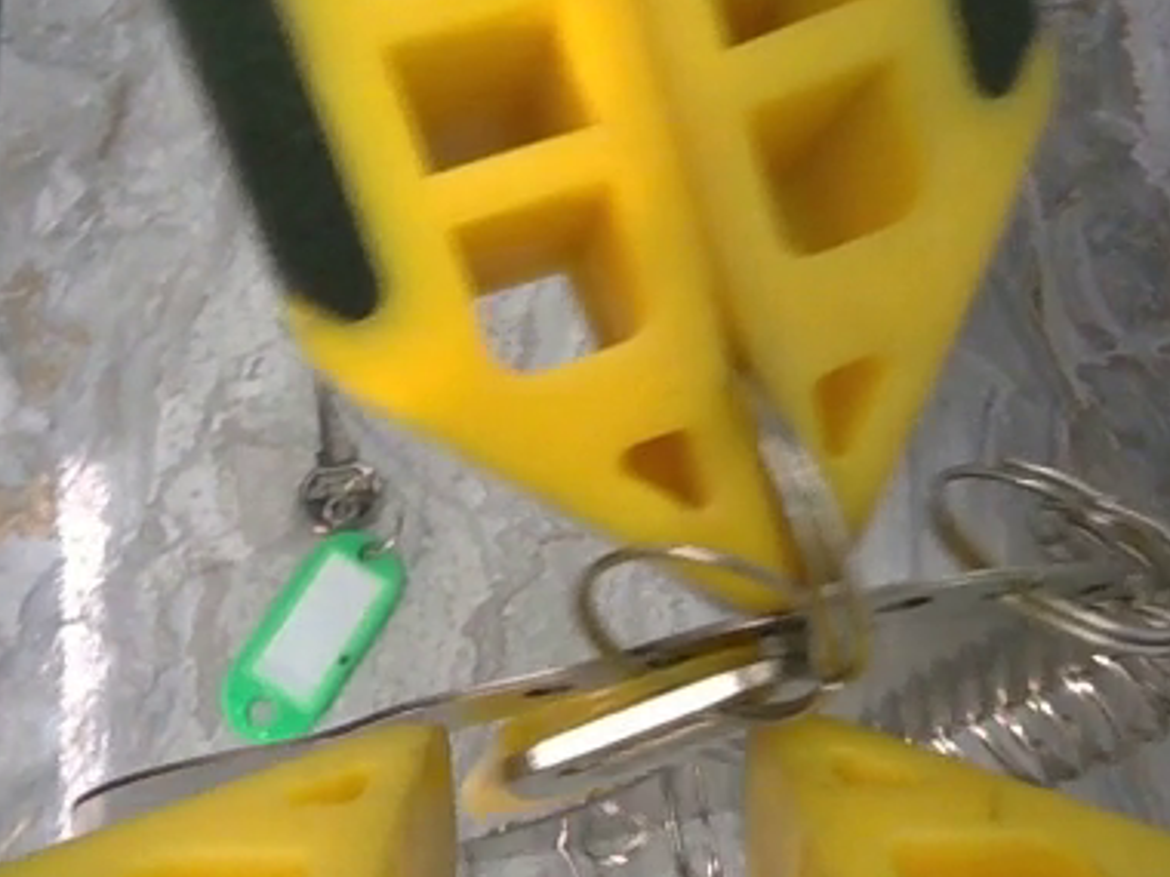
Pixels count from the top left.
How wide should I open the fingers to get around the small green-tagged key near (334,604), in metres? 0.02 metres
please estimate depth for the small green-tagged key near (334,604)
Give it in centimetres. 26 centimetres
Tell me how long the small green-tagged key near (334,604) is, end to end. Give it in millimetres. 48 millimetres
